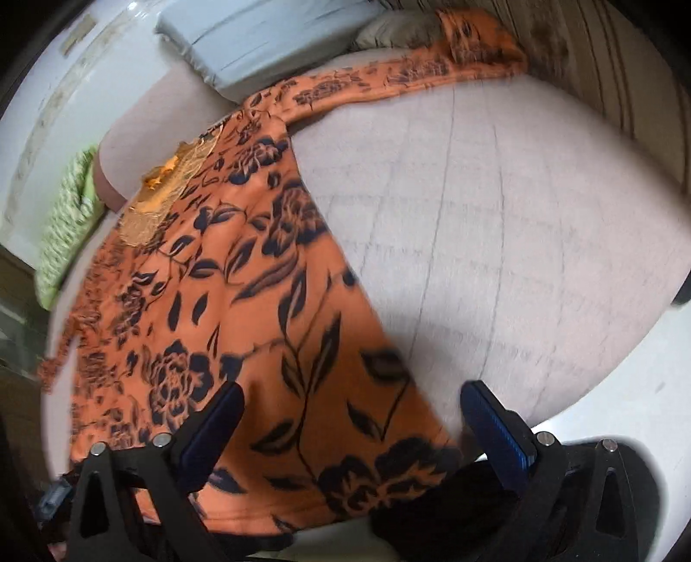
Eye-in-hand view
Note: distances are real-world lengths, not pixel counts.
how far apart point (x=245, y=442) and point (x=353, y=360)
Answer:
Taking depth into account, point (x=245, y=442) and point (x=353, y=360) are 7.3 cm apart.
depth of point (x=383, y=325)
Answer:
Point (x=383, y=325) has a depth from the camera of 12.4 cm.
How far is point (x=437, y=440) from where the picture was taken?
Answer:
Along the camera's viewing axis, point (x=437, y=440) is 9.6 cm out.
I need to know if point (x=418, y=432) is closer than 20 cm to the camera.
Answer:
yes
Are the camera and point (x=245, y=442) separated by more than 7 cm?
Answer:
yes
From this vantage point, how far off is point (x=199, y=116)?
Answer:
The estimated depth of point (x=199, y=116) from the camera is 45.8 cm.
